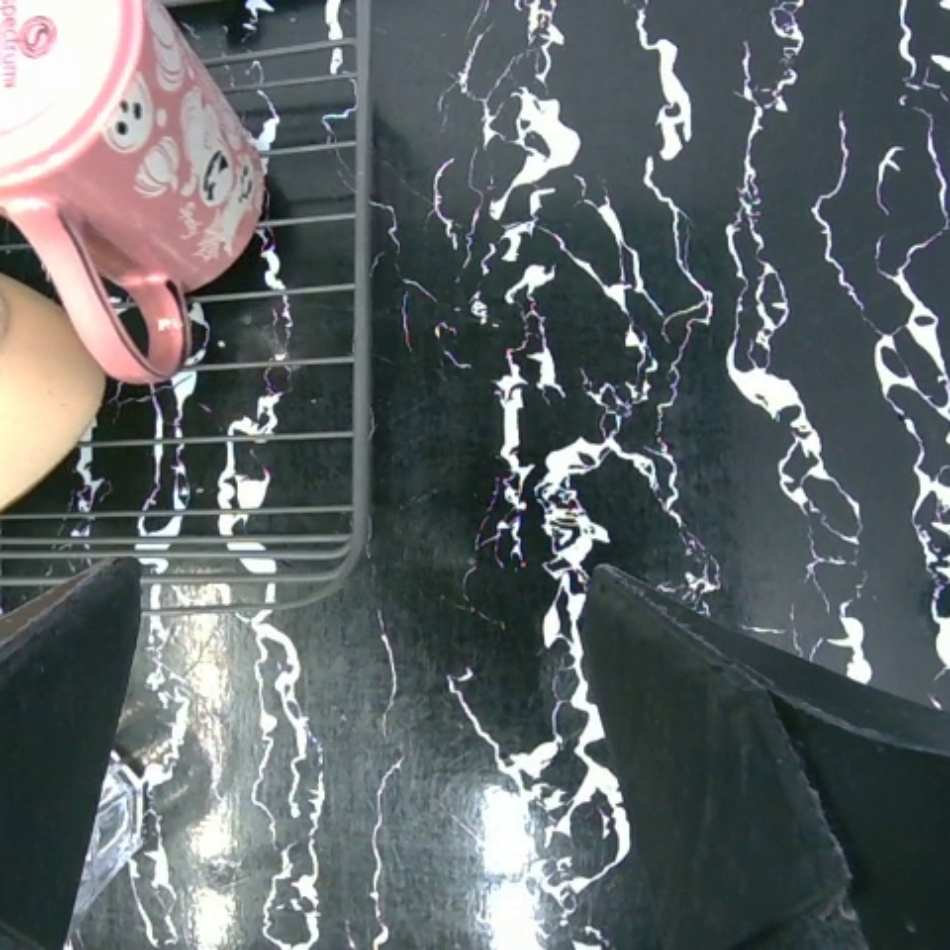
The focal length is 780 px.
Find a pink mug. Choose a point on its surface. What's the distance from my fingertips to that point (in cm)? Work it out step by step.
Where the fingertips would meet: pixel (352, 584), depth ≈ 14.9 cm
Pink mug: pixel (70, 113), depth ≈ 21.5 cm
Forward = object depth − fingertip depth = 21.5 − 14.9 = 6.6 cm
Right of the fingertips ≈ -8.0 cm
Down from the fingertips ≈ -12.3 cm
Total distance = √(forward² + right² + down²) = √(6.6² + (-8.0)² + (-12.3)²) = 16.1 cm
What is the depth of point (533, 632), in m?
0.31
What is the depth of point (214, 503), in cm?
34.0
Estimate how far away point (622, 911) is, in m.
0.30
